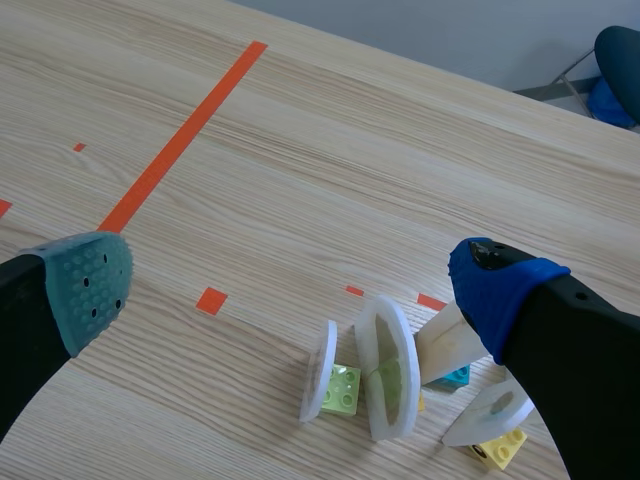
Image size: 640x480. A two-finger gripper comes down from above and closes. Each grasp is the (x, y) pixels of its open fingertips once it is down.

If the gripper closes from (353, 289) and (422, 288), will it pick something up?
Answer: No

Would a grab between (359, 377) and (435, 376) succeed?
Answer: Yes

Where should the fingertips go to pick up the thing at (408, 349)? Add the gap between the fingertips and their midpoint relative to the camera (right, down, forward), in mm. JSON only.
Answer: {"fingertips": [[357, 371], [429, 353]], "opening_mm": 50, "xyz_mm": [43, 79, 249]}

